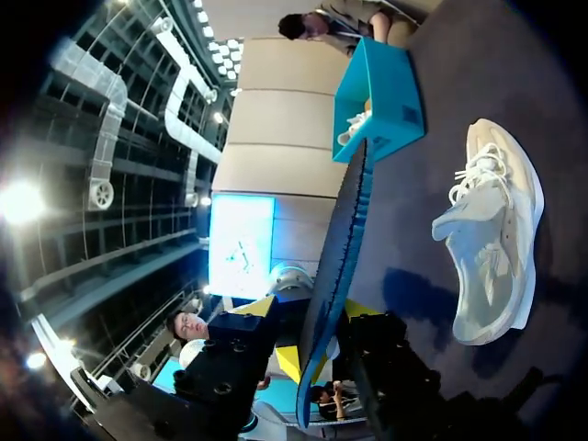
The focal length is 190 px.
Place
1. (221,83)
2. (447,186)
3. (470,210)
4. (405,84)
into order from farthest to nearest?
1. (221,83)
2. (405,84)
3. (447,186)
4. (470,210)

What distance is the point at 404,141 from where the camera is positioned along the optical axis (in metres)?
0.408

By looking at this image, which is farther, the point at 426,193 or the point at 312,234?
the point at 312,234

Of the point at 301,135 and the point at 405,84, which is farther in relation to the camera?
the point at 301,135

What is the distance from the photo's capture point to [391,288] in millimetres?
477

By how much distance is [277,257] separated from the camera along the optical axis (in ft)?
6.779

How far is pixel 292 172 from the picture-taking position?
202.9 cm

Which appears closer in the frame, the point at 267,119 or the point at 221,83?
the point at 267,119

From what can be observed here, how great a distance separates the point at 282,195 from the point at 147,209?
5278 mm

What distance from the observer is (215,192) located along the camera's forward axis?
73.30 inches

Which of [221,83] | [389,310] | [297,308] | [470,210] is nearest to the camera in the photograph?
[470,210]

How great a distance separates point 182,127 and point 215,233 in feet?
16.186

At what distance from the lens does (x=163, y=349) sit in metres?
4.690

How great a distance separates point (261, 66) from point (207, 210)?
6053 millimetres

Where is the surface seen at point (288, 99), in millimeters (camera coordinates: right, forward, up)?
(-228, 2057, 1589)

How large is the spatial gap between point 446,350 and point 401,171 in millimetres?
443

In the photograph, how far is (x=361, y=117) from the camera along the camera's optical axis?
0.485 metres

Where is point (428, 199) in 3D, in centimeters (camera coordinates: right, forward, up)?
(26.0, 35.4, 5.6)

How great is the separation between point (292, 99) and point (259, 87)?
0.488 m

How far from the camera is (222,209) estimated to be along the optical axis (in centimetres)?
177.4

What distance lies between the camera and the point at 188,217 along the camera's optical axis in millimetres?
6543

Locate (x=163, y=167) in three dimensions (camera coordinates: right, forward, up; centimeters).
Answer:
(-460.3, 472.9, 186.6)

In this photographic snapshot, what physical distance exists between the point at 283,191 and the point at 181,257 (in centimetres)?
609.6
